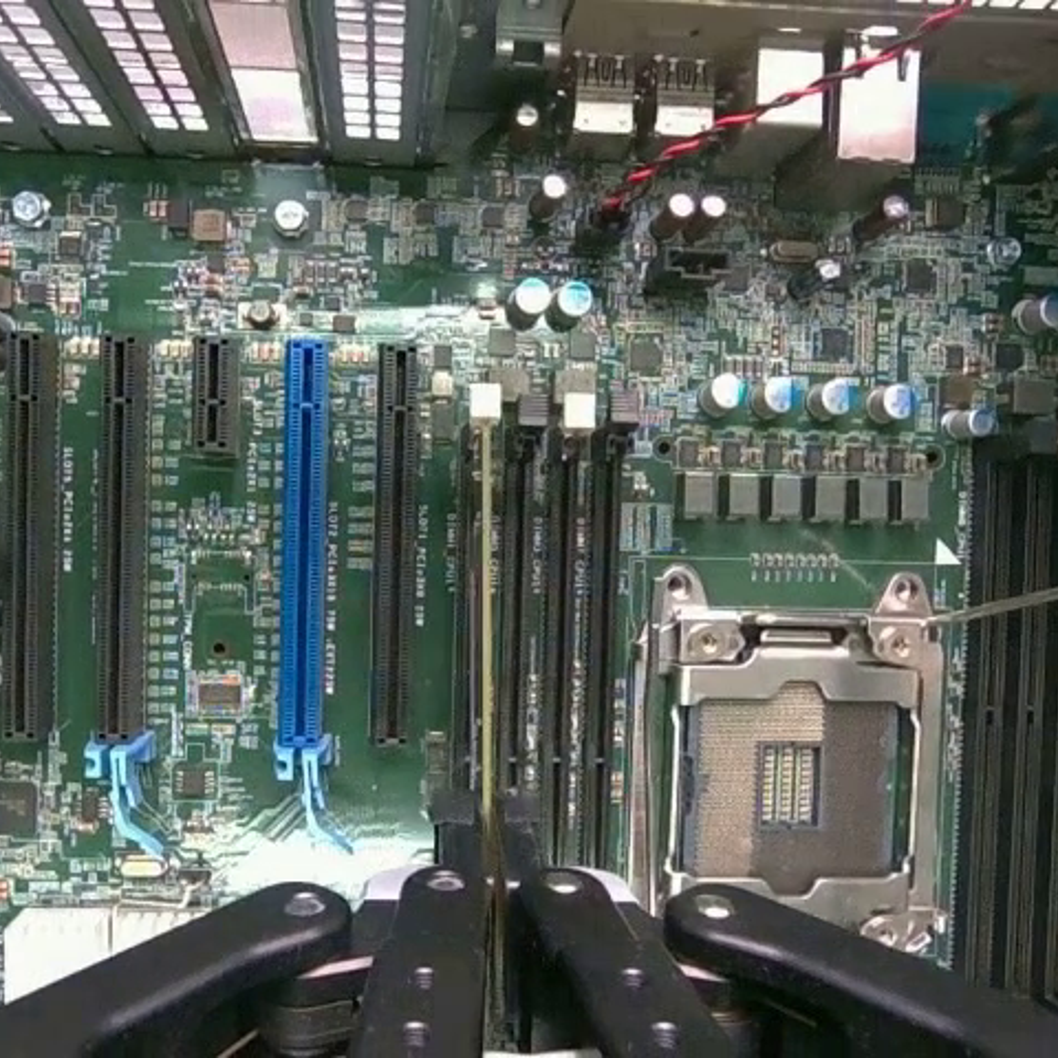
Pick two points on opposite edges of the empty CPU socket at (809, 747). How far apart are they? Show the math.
True size ≈ 6.6 cm
Edge pixels: (677, 745), (939, 750)
Size in the image = √((939 - 677)² + (750 - 745)²) = 262 px
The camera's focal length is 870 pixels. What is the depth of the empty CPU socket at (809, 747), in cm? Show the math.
Depth = focal length · true size / size in the image = 870 · 6.6 / 262 = 21.9 cm
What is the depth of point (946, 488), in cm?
21.0
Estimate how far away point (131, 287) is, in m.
0.20
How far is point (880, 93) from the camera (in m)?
0.18
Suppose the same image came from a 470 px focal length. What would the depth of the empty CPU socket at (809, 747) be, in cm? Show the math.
Depth = focal length · true size / size in the image = 470 · 6.6 / 262 = 11.8 cm
